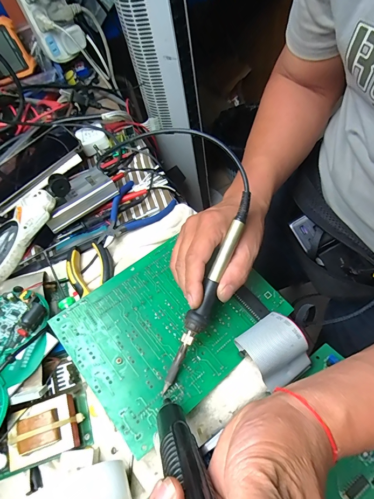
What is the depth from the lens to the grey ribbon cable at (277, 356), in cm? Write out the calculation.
Opposite edges: (257, 322), (296, 377)
Physical size across the view: about 6.5 cm
Size in pixels = sqrt((296 - 257)^2 + (377 - 322)^2) = 67 px
Focal length: about 300 px
Distance from the camera = focal length * physical size / size in pixels = 300 * 6.5 / 67 = 29.1 cm
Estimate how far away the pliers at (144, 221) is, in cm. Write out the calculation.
Opposite edges: (99, 240), (177, 201)
Physical size across the view: about 12.0 cm
Size in pixels = sqrt((177 - 99)^2 + (240 - 201)^2) = 87 px
Distance from the camera = focal length * physical size / size in pixels = 300 * 12.0 / 87 = 41.4 cm
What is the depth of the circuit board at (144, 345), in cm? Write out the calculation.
Opposite edges: (108, 415), (257, 273)
Physical size across the view: about 22.7 cm
Size in pixels = sqrt((257 - 108)^2 + (415 - 273)^2) = 206 px
Distance from the camera = focal length * physical size / size in pixels = 300 * 22.7 / 206 = 33.1 cm
